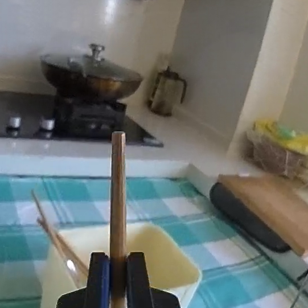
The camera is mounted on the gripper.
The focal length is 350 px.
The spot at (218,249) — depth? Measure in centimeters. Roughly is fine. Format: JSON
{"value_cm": 69}
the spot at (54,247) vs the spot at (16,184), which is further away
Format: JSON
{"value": "spot at (16,184)"}
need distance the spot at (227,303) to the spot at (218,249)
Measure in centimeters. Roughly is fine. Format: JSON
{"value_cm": 16}
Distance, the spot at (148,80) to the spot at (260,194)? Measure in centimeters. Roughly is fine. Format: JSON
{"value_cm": 80}
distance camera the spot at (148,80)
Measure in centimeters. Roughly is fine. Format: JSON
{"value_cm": 145}
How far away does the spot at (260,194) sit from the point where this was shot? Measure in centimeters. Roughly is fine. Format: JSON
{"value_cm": 82}
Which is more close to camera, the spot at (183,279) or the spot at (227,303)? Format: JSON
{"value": "spot at (183,279)"}
